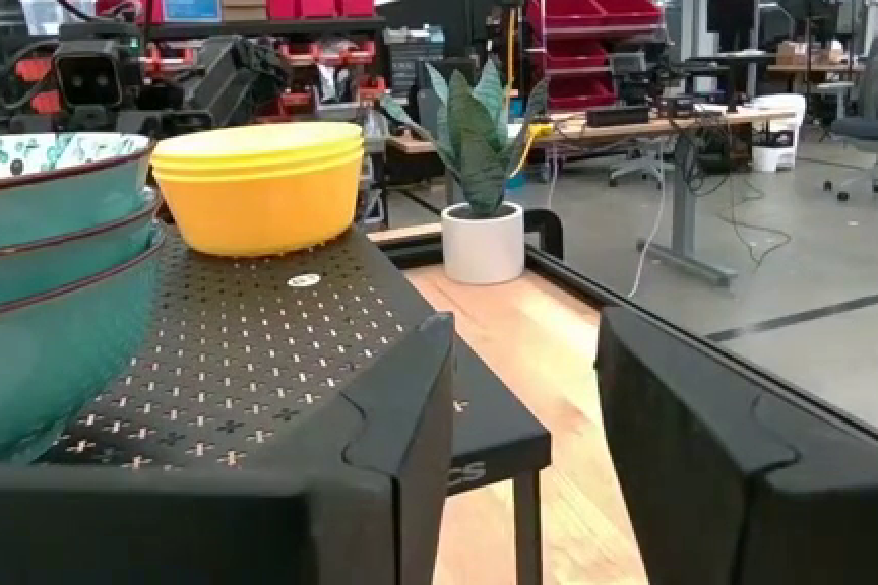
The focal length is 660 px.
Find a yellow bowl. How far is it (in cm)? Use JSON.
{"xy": [271, 212], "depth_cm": 34.3}
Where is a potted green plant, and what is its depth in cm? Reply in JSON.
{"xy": [482, 222], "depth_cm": 72.5}
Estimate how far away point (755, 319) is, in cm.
277.7
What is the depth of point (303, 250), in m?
0.357
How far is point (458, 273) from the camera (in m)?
0.752
